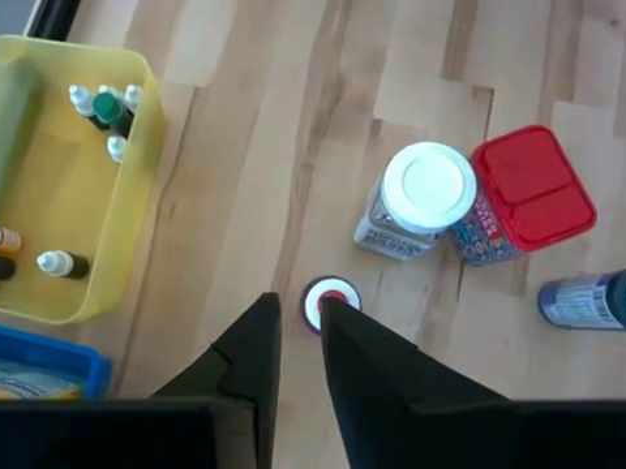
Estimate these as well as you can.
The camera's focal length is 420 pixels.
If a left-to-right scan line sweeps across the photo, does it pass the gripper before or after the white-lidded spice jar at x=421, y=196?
before

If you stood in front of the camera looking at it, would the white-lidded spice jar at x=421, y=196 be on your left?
yes

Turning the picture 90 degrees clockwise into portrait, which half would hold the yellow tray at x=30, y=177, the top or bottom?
top

